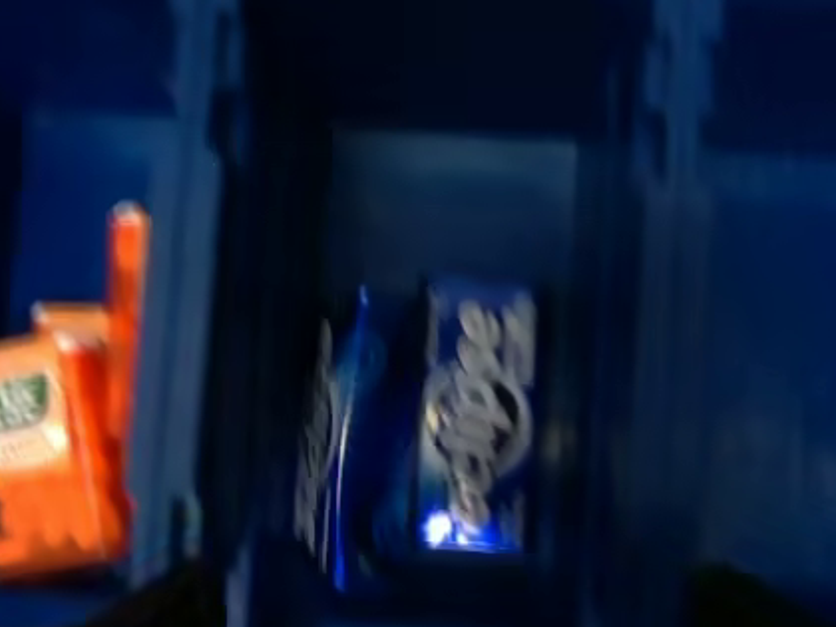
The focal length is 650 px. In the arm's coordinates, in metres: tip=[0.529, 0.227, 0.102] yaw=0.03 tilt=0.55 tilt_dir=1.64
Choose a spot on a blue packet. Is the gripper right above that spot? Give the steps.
Blue packet: at (474, 476)
Where the gripper would land: (475, 492)
Offset right in the image ≈ -0.001 m
Offset up in the image ≈ 0.004 m
Image right, in the arm's axes = (cos(yaw), sin(yaw)) = (cos(0.03), sin(0.03)) = (1.000, 0.030)
Image up, in the arm's axes = (-sin(yaw), cos(yaw)) = (-0.030, 1.000)
Move = offset right × image right + offset up × image up = -0.001 × (1.000, 0.030) + 0.004 × (-0.030, 1.000) = (-0.001, 0.004) m
Goal = tip + move = (0.529, 0.227) + (-0.001, 0.004) = (0.528, 0.231) m
Length of the move = √((-0.001)² + 0.004²) = 0.004 m
Lined up (within 0.02 m)? 0.004 < 0.02, so yes
